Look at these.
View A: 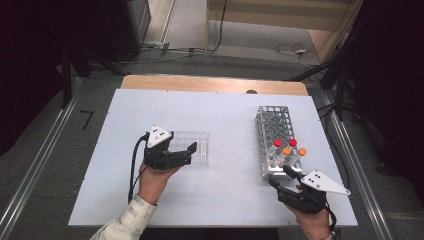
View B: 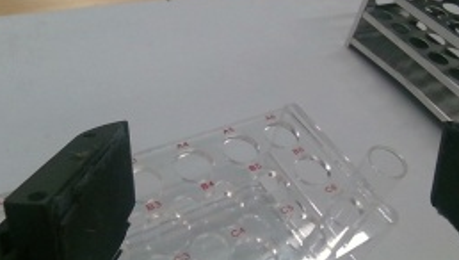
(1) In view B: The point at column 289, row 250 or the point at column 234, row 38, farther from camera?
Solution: The point at column 234, row 38
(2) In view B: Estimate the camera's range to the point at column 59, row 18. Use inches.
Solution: 13.6 inches
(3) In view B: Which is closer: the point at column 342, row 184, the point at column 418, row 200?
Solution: The point at column 342, row 184
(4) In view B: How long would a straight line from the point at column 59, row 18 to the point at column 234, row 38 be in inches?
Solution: 6.1 inches
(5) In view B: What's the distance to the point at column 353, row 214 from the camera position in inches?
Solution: 6.4 inches
